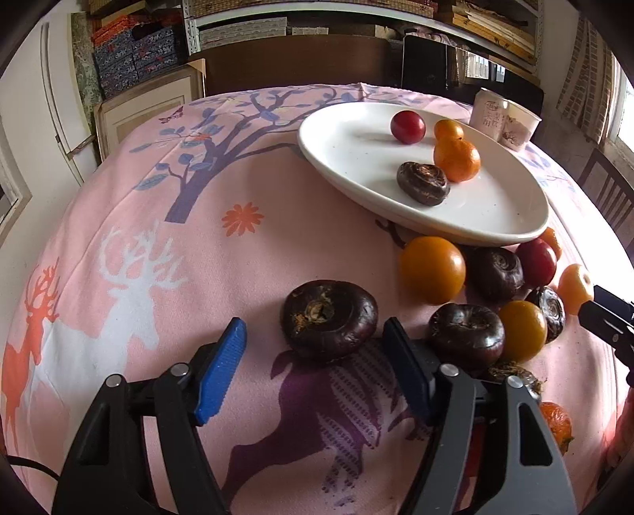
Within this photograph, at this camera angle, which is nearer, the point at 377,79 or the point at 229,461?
the point at 229,461

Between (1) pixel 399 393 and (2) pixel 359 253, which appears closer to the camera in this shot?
(1) pixel 399 393

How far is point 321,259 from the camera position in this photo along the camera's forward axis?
149mm

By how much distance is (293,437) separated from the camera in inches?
3.49

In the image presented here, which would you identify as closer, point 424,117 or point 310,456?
point 310,456

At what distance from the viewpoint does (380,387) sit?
0.338ft

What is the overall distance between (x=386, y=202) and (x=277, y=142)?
17.6cm

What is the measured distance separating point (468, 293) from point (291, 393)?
12.0 cm

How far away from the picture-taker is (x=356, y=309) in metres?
0.104

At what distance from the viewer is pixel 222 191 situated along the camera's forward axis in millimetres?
195

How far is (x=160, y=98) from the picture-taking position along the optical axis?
742 millimetres

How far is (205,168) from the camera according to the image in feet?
0.729

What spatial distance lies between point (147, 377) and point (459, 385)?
146 mm

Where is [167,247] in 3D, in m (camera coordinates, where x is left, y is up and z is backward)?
(0.108, 0.010, -0.157)

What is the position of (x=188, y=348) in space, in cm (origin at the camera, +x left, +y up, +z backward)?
(6.8, -4.8, -11.4)

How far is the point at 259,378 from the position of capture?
10.7 centimetres

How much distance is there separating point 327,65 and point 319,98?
0.708 m
